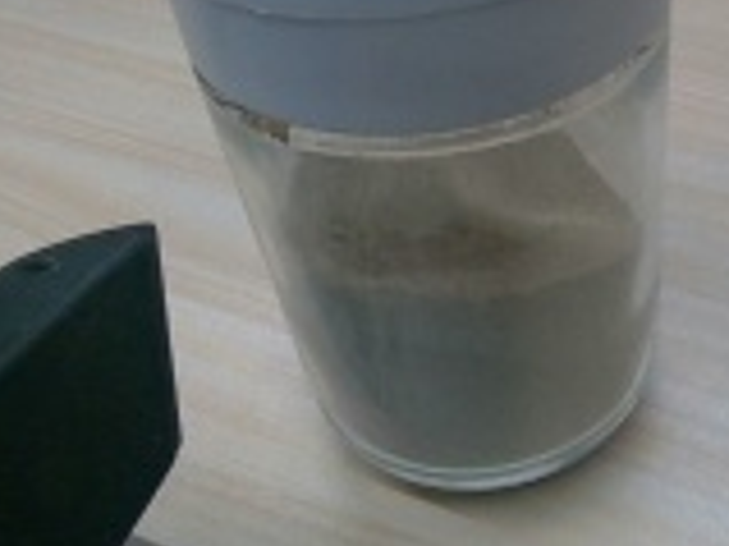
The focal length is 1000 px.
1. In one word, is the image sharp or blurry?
Blurry
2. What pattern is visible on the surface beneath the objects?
The surface has a pale, streaked pattern resembling wood grain.
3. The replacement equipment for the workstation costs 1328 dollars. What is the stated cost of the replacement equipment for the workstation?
The stated cost is 1328 dollars.
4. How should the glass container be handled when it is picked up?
It should be gripped gently but securely around its sides and kept upright, as glass can break.
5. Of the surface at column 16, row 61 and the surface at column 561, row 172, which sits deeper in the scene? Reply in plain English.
The more distant is the surface at column 16, row 61.
